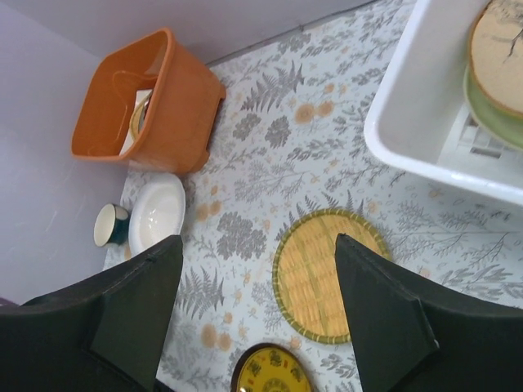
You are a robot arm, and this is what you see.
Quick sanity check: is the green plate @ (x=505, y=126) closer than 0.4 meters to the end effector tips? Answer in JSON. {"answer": true}
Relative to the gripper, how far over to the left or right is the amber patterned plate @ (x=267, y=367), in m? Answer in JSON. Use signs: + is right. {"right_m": 0.010}
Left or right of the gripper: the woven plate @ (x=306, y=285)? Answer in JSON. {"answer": "right"}
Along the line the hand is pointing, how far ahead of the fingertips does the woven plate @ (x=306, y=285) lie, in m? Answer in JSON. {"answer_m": 0.121}
